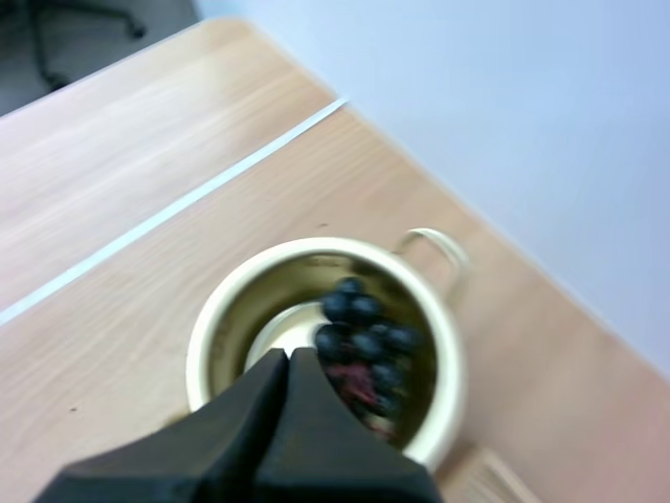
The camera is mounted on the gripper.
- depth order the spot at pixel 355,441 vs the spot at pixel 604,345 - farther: The spot at pixel 604,345.
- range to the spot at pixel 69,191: 42.5 centimeters.
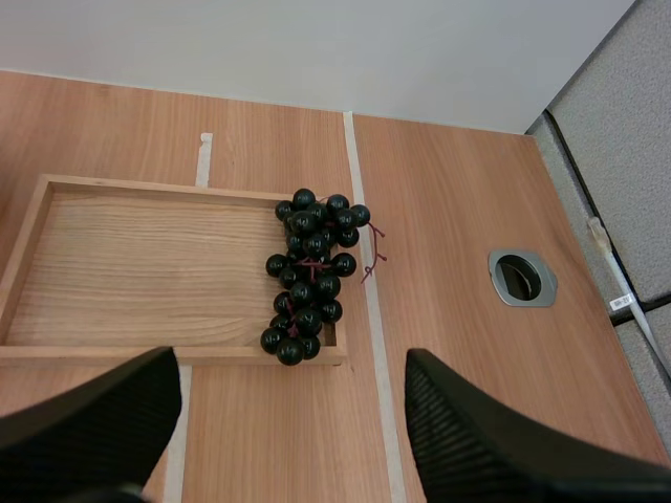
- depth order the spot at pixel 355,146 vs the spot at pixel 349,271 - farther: The spot at pixel 355,146.
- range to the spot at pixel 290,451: 30.9 centimeters.
